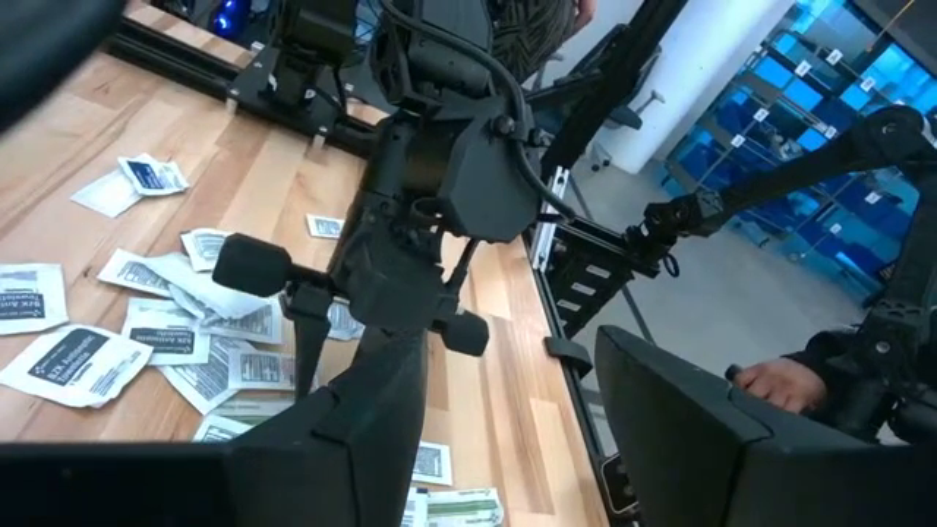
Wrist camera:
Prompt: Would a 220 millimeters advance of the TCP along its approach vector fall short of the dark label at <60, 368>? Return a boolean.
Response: False

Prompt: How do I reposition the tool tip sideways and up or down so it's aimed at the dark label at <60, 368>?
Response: Needs 249 millimeters to the left and 92 millimeters down to point at the dark label at <60, 368>.

